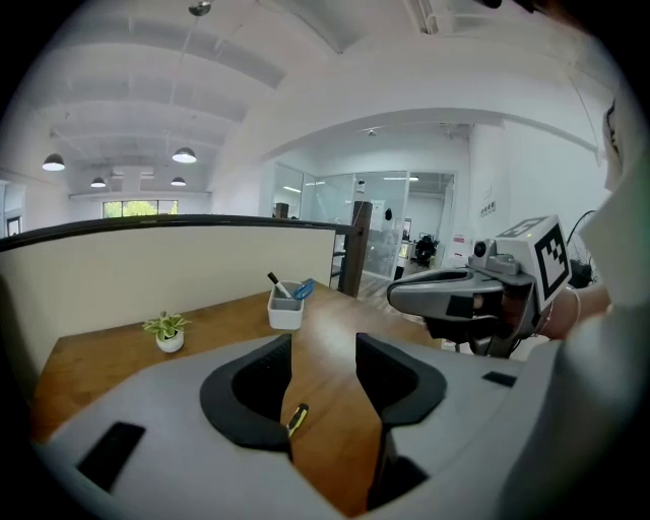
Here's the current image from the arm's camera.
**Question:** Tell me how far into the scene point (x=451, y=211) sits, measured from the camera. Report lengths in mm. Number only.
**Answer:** 2332

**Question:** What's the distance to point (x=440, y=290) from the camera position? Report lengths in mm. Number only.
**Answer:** 111

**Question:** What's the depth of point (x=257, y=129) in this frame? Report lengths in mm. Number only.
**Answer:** 2357

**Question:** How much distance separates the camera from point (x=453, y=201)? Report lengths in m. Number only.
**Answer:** 2.259

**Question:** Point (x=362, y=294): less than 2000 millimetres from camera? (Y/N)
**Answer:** N

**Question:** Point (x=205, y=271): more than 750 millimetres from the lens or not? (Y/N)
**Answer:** N

